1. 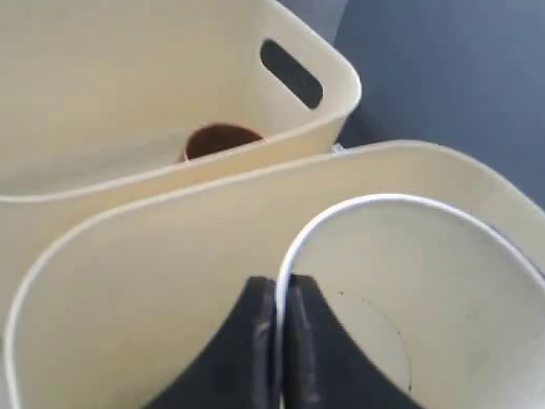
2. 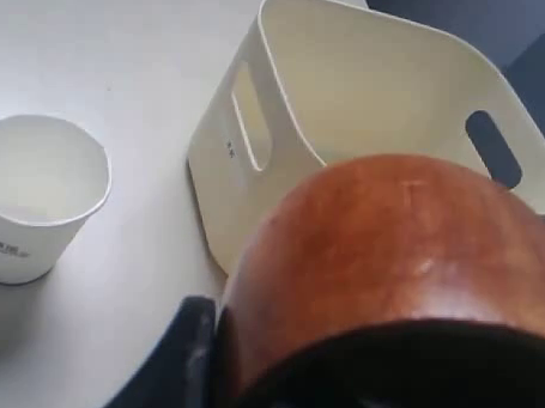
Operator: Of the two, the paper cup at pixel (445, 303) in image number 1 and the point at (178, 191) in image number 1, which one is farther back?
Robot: The point at (178, 191) in image number 1.
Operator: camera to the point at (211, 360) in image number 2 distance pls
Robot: 9.3 cm.
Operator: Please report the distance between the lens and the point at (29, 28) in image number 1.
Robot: 33.5 cm.
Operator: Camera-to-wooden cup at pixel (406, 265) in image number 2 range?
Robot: 8.4 cm.
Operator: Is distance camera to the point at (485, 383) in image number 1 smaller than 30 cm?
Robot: Yep.
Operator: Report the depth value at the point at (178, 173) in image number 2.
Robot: 45.7 cm.
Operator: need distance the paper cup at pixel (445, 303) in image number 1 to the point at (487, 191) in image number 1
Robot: 15.6 cm.
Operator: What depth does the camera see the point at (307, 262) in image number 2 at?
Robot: 9.2 cm.
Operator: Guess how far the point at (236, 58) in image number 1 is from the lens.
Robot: 42.7 cm.
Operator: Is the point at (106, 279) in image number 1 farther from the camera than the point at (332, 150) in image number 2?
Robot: Nope.
